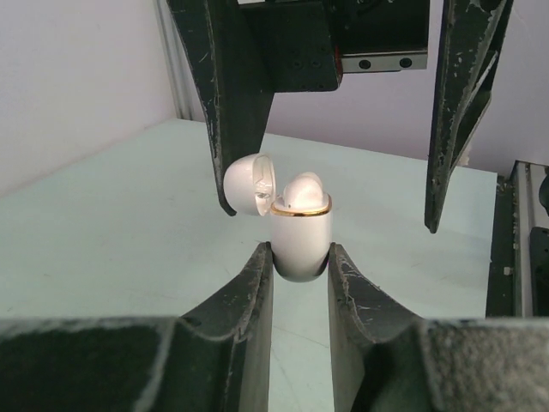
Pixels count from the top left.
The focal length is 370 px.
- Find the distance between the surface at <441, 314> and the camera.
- 14.0in
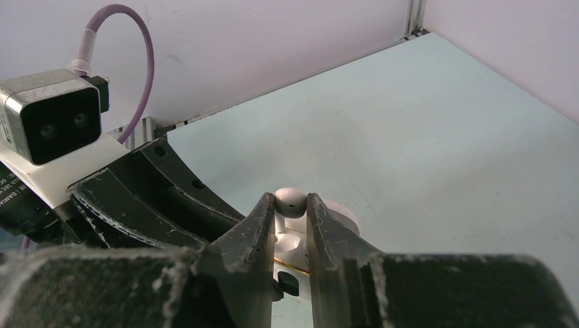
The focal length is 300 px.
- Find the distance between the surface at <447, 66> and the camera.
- 25.8in
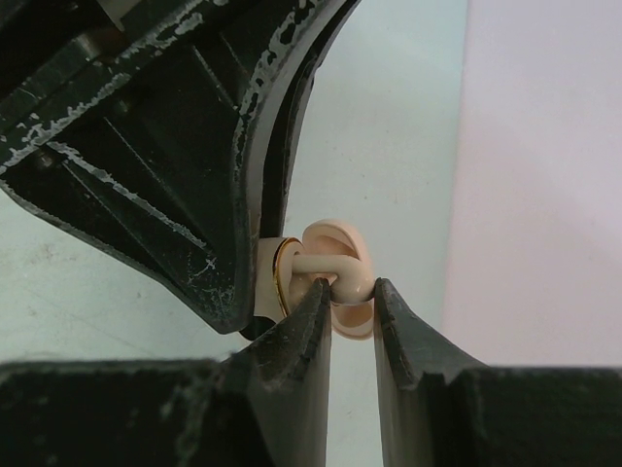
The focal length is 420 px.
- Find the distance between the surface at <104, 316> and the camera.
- 12.8in
